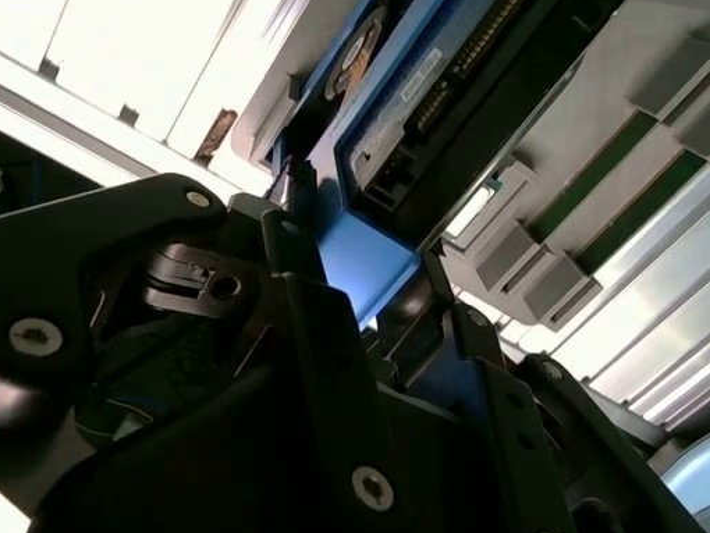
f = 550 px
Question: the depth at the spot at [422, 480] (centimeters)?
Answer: 7.7 cm

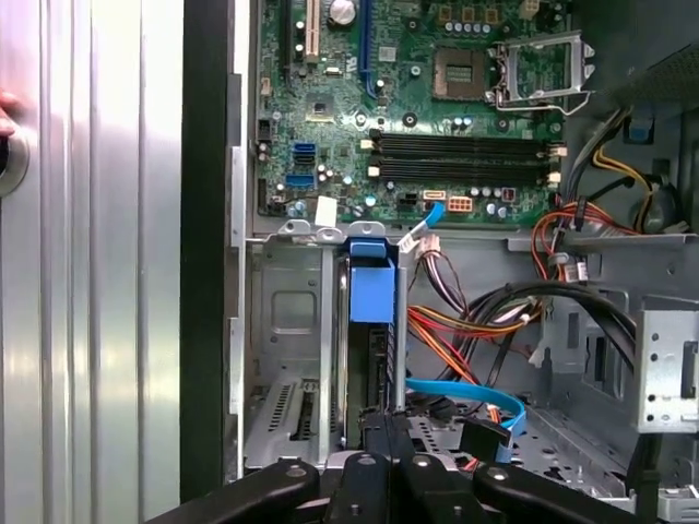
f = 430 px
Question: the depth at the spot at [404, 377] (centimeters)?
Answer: 21.8 cm

